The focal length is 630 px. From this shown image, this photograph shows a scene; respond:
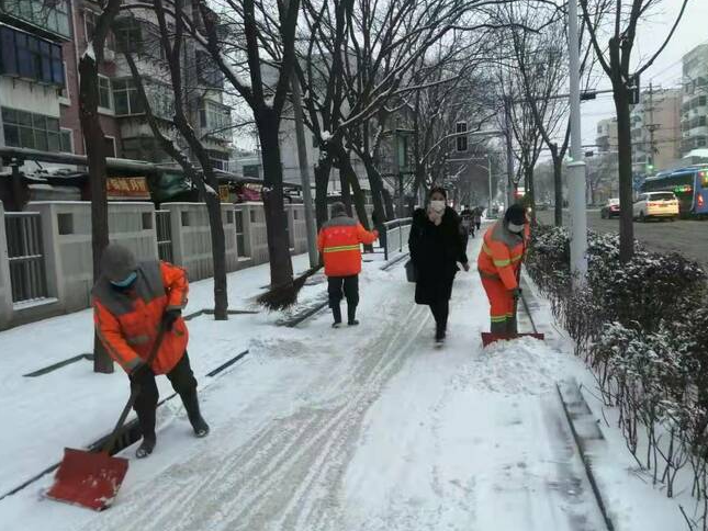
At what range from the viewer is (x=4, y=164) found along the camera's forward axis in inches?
533

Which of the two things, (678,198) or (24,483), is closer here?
(24,483)

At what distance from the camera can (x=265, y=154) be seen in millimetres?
9603

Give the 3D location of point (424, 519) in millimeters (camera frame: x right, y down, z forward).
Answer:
(353, 1278, 3149)

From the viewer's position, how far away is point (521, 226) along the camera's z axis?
6174mm

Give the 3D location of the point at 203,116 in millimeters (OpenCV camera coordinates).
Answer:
(-7044, -6958, 29492)

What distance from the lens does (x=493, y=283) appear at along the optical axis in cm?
633

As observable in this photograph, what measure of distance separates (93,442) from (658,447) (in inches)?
142

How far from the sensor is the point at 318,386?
18.4 feet

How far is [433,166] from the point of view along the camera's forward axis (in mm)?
35587

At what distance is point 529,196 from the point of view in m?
23.1

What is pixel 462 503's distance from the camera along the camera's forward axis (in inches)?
130

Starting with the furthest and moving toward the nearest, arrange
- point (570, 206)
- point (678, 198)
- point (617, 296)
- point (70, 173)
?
point (678, 198) → point (70, 173) → point (570, 206) → point (617, 296)

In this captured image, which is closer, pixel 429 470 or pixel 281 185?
pixel 429 470

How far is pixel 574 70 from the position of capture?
29.9 ft

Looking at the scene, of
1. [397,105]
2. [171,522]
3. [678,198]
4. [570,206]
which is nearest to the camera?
[171,522]

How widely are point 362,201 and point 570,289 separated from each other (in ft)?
44.3

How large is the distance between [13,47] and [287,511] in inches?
853

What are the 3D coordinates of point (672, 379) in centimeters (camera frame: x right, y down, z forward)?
(190, 68, 381)

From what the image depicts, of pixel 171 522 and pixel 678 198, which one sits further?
pixel 678 198

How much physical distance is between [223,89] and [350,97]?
502cm

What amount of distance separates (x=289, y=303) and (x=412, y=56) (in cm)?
921

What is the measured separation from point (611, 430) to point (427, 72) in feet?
51.9
